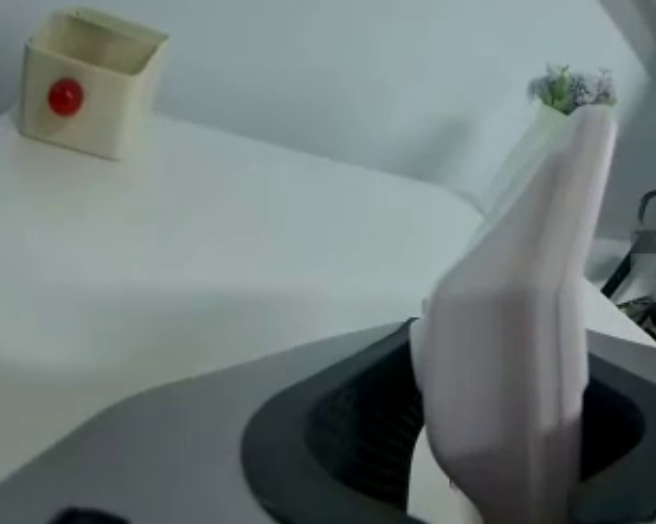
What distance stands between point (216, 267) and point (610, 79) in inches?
24.01

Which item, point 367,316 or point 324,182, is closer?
point 367,316

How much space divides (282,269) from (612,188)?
1.330m

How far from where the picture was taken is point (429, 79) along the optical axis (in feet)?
1.719

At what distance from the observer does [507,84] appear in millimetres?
548

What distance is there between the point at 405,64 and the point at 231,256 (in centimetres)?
45.4

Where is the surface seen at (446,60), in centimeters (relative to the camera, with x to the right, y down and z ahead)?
(20.2, -37.9, 49.8)

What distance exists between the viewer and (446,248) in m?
0.414

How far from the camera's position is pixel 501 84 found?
0.546 m

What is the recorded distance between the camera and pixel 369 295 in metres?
0.310

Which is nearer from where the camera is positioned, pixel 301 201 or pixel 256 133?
pixel 301 201

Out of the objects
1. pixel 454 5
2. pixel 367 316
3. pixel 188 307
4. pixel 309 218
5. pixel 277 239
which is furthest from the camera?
pixel 454 5

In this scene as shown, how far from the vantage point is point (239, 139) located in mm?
443

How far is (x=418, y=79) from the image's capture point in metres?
0.522

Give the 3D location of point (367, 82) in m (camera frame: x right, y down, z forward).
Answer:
(0.052, -0.313, 0.515)

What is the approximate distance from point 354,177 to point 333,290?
0.783ft

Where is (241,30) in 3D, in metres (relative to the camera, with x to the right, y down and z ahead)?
(-0.160, -0.332, 0.434)

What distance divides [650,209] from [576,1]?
731 mm

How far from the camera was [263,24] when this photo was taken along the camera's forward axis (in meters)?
0.431

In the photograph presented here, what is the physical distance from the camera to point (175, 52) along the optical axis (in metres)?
0.443

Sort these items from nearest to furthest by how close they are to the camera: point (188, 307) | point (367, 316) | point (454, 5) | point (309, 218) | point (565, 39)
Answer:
point (188, 307), point (367, 316), point (309, 218), point (454, 5), point (565, 39)

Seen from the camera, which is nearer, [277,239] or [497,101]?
[277,239]

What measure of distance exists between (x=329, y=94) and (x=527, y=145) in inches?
14.62
